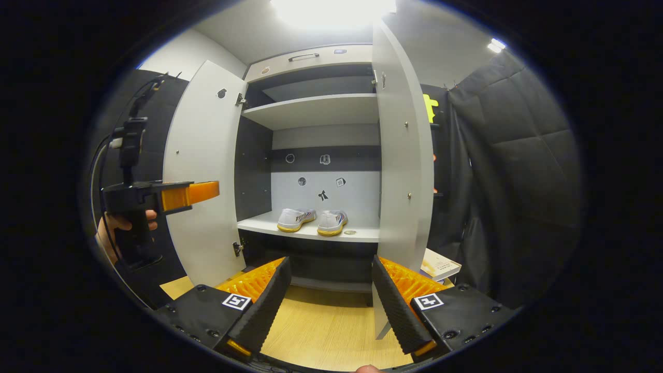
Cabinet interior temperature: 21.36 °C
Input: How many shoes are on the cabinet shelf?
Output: There are two shoes on the shelf.
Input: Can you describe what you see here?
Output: A fisheye view shows an open white cabinet with a pair of light-coloured shoes on a shelf, with black and orange gripper jaws in the foreground and another gripper held by a hand at the left.
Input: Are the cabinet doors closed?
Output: No, they're open.
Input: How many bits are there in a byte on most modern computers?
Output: Eight bits.
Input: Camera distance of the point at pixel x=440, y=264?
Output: About 578 mm
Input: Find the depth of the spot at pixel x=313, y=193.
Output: About 712 mm
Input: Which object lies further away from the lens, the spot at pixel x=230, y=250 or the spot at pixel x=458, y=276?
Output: The spot at pixel x=458, y=276
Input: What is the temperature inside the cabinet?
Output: The temperature inside the cabinet is 21.36 °C.
